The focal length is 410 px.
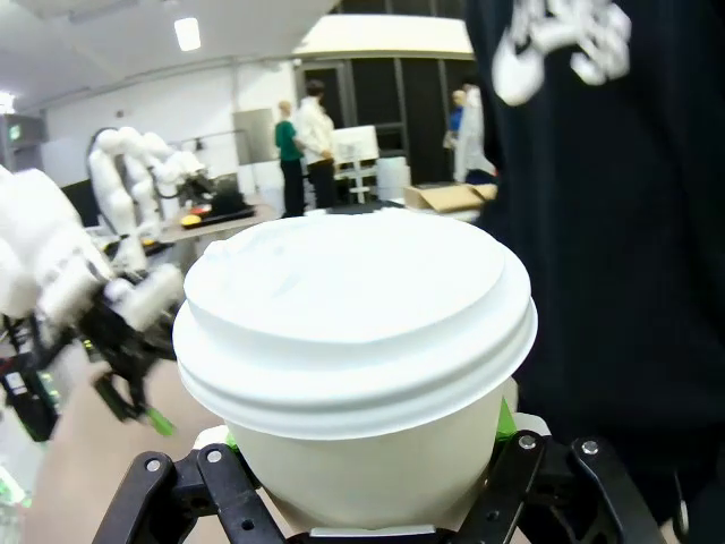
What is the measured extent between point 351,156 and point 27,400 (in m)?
4.288

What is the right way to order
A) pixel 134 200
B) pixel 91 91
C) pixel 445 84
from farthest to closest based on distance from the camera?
pixel 445 84, pixel 91 91, pixel 134 200

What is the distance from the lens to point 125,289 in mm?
371

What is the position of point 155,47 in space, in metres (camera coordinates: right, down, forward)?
(-2.342, -2.654, 3.750)

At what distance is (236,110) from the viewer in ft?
18.529

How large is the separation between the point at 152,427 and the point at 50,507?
0.217 m

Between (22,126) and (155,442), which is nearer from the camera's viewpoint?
(155,442)

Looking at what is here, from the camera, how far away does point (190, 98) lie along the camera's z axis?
17.634 feet

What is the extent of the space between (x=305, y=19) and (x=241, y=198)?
315.0cm

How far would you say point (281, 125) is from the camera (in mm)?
4415

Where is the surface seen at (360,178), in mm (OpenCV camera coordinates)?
(-20, -1326, 5241)

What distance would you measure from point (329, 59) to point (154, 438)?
21.274ft

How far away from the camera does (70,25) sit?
2252mm

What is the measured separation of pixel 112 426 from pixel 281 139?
14.306 feet

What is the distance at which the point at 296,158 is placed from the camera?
14.762ft

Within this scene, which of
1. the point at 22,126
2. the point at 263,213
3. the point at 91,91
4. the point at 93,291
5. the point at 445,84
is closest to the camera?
the point at 93,291

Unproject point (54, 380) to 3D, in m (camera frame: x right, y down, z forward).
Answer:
(-1.779, 0.573, 1.877)

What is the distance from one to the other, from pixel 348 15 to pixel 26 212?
6493mm

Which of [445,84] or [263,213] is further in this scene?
[445,84]

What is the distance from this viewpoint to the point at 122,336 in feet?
1.268

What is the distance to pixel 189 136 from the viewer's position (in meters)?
5.539

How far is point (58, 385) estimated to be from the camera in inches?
74.81
